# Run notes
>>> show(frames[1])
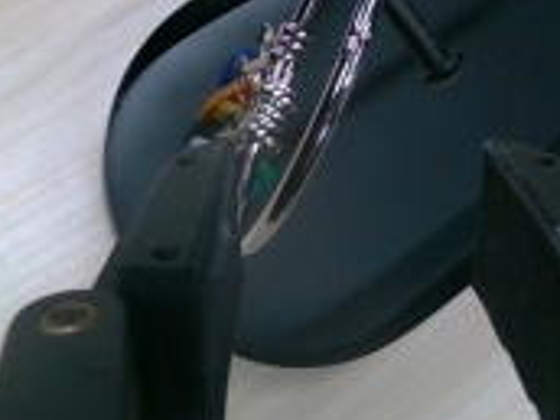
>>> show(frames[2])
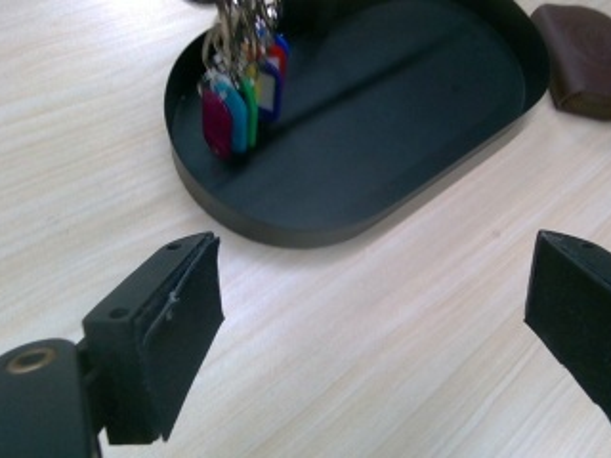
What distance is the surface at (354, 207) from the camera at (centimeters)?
25.7
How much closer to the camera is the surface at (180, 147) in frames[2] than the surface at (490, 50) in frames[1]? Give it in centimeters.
7.5
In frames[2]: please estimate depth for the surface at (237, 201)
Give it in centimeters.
24.5
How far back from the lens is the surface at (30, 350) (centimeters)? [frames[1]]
6.7
